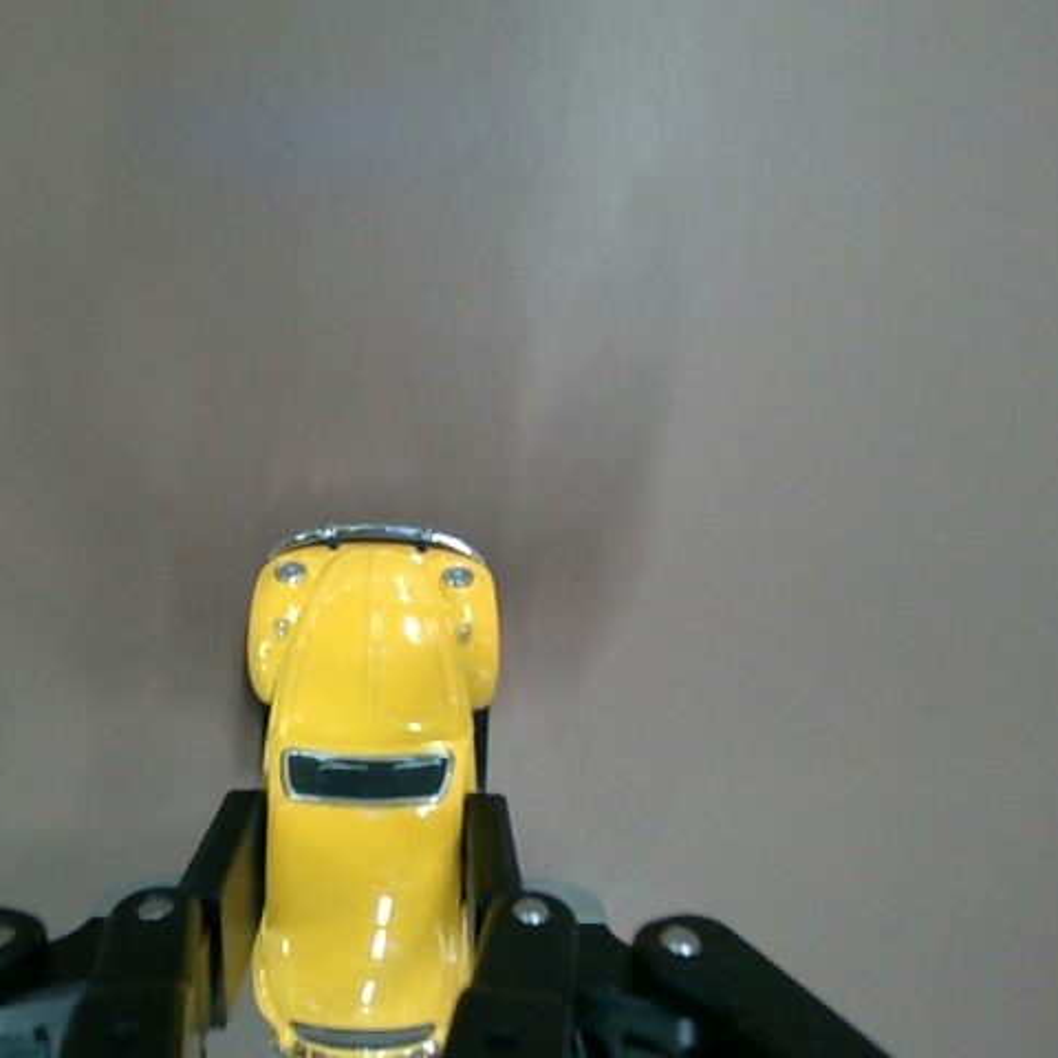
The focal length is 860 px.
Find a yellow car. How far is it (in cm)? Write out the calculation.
Position in the image: (371, 772)
Endpoints: (265, 791), (474, 791)
Size in the image = 474 - 265 = 209 px
Physical size ≈ 3.6 cm
Distance from the camera = focal length · physical size / size in the image = 860 · 3.6 / 209 = 14.8 cm
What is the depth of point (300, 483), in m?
0.17
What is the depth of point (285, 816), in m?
0.14
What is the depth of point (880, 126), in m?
0.16
